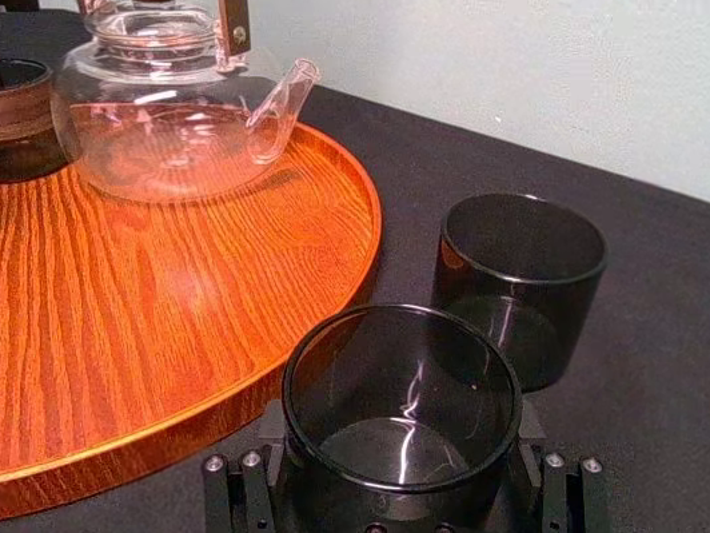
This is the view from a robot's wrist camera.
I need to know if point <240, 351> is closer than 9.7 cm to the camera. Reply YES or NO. NO
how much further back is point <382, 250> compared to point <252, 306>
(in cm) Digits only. 4.5
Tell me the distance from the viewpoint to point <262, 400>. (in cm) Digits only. 20.1
